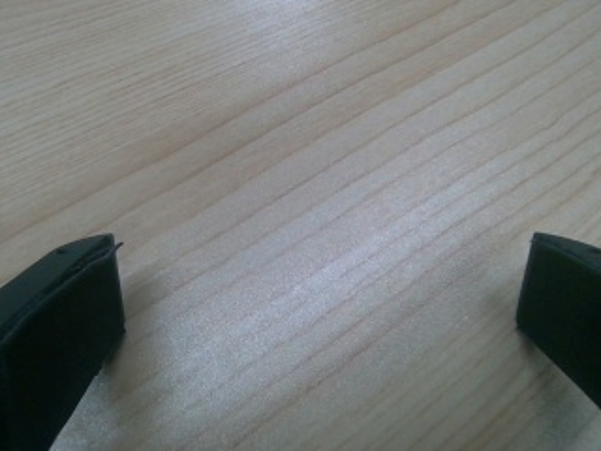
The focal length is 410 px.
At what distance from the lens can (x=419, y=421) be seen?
8.9 cm

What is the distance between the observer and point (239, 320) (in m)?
0.096

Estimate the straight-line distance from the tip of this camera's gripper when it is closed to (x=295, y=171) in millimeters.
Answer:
23

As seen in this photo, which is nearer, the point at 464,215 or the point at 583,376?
the point at 583,376

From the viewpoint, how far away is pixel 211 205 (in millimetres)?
109

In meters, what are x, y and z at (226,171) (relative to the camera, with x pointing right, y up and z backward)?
(-0.021, 0.015, -0.114)

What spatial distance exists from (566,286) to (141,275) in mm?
91

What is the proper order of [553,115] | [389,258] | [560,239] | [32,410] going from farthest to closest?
[553,115]
[389,258]
[560,239]
[32,410]

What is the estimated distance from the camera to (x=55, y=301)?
0.062 metres

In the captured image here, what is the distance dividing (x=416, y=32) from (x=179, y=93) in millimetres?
83

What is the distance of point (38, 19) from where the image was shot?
0.457 ft

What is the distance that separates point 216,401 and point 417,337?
0.048 meters

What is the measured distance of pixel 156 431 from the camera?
0.085m

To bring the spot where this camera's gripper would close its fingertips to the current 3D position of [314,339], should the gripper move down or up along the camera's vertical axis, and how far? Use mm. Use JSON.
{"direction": "down", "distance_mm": 19}

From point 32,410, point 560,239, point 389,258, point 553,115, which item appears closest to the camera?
point 32,410

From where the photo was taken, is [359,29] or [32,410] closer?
[32,410]

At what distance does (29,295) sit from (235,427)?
0.164 ft

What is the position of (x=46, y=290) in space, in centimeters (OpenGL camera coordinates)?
(-4.0, -1.0, -6.2)

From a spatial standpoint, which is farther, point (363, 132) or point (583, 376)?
point (363, 132)

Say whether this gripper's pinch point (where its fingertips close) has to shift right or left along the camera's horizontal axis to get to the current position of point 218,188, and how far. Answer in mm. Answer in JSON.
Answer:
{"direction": "left", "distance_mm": 26}

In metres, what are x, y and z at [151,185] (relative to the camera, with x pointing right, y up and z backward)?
(-0.042, 0.011, -0.111)

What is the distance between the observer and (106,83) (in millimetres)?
127

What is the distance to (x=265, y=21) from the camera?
143 millimetres

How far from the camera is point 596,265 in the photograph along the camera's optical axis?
70 millimetres

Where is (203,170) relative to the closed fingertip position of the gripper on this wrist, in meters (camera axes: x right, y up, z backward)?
(-0.030, 0.023, 0.000)

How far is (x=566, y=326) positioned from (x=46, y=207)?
0.124 m
